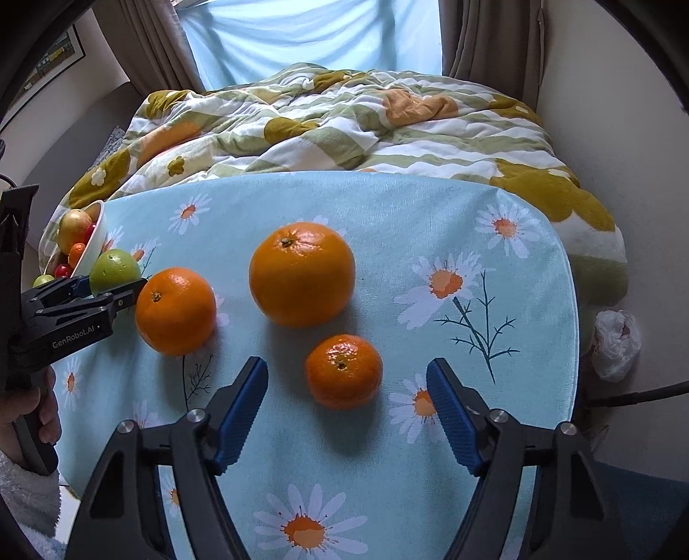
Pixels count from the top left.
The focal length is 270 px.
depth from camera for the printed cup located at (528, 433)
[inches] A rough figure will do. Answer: no printed cup in this image
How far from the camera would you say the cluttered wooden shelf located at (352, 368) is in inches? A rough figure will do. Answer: no cluttered wooden shelf in this image
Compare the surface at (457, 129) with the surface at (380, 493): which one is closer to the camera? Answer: surface at (380, 493)
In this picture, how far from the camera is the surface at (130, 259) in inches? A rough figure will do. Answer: 7
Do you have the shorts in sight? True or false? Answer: false
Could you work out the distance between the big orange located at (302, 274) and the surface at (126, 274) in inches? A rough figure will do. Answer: 7
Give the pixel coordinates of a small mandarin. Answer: (344, 371)
